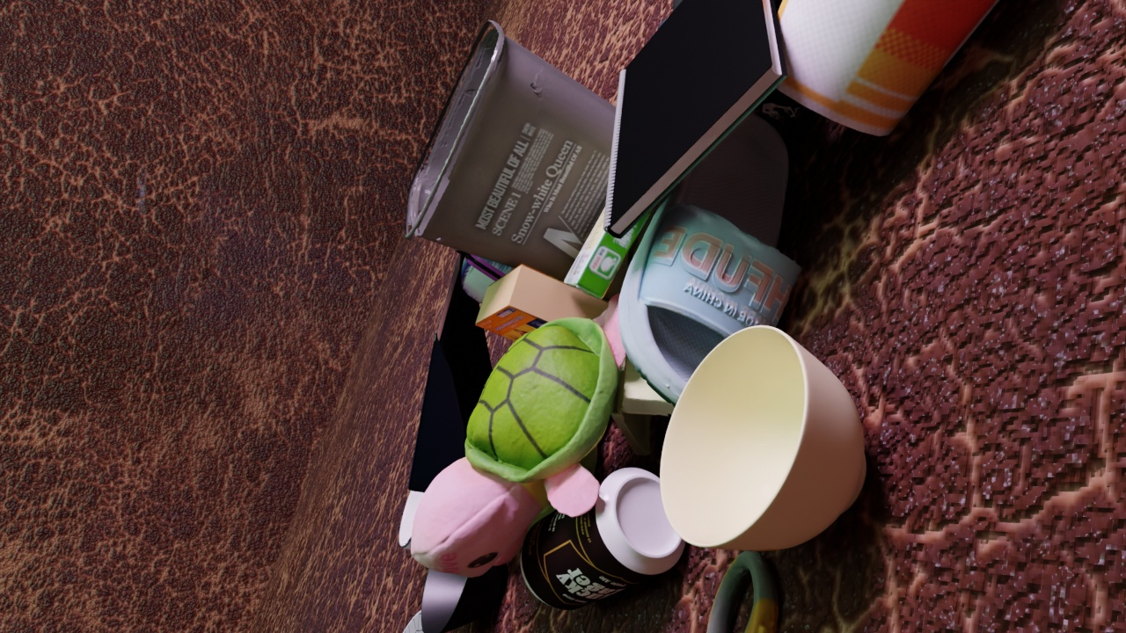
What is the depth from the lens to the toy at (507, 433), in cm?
58.6
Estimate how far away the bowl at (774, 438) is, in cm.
42.5
